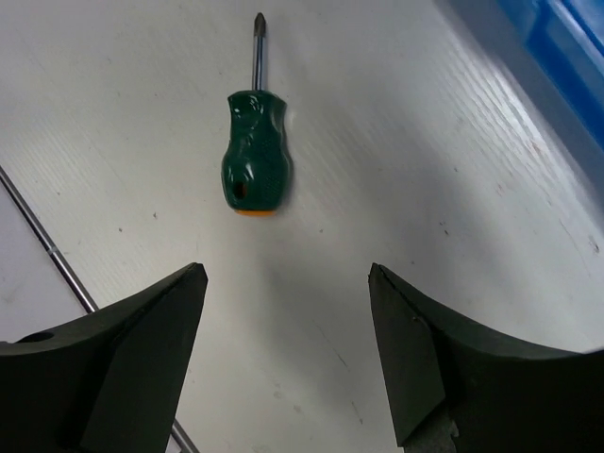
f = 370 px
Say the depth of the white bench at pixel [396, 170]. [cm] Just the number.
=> 18.0
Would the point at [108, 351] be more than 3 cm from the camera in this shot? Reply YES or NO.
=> YES
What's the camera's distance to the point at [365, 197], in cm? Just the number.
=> 18.8
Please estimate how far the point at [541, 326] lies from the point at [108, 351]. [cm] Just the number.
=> 18.3
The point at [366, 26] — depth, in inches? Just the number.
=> 6.6
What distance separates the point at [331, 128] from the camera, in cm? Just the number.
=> 18.6
